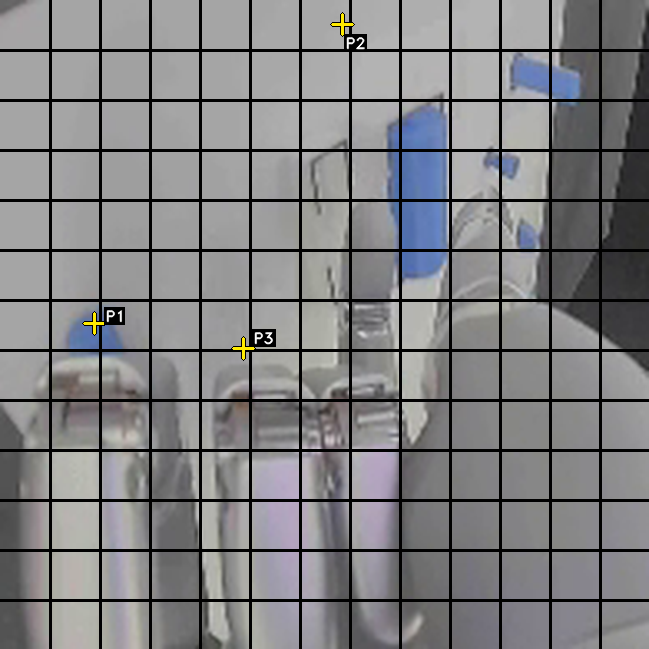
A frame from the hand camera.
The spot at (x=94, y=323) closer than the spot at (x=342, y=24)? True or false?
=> True.
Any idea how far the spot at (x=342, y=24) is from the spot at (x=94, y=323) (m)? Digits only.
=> 0.116
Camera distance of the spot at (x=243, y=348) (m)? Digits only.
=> 0.171
